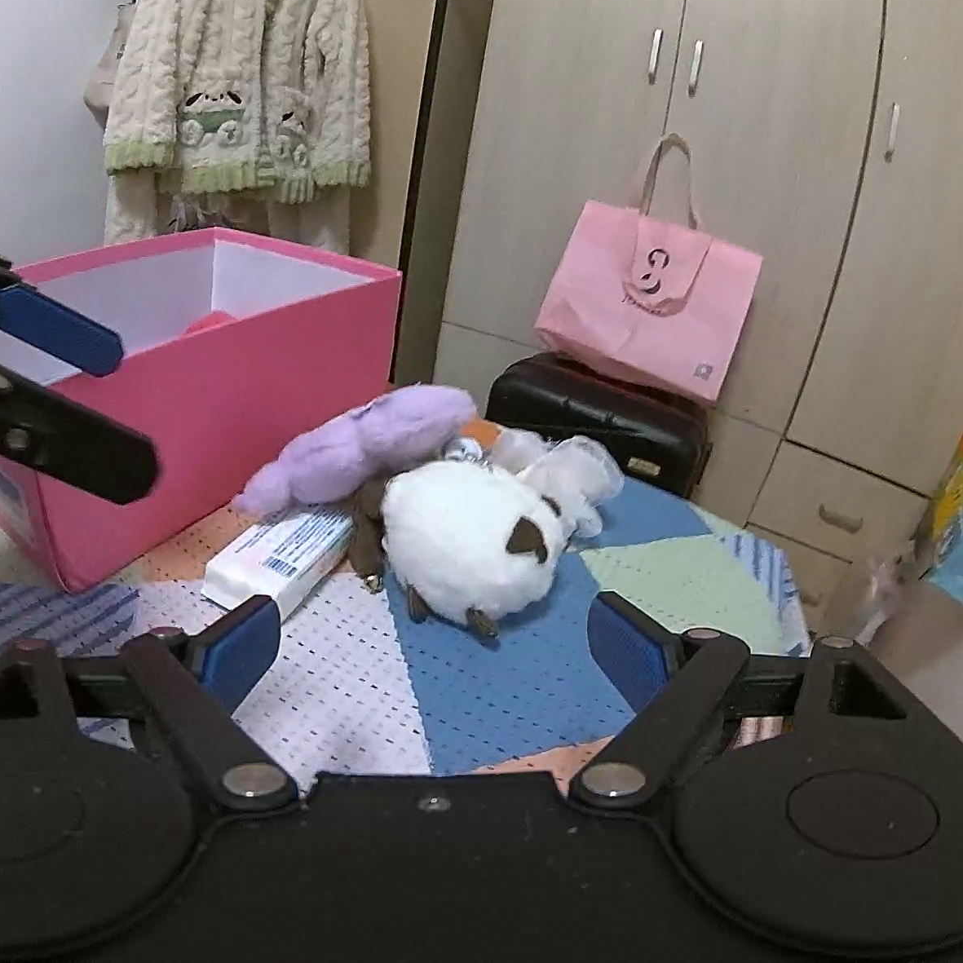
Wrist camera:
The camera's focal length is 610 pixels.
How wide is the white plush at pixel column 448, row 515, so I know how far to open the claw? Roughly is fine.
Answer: 77 mm
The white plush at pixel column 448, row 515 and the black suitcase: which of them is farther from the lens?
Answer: the black suitcase
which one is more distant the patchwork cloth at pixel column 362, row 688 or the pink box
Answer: the pink box
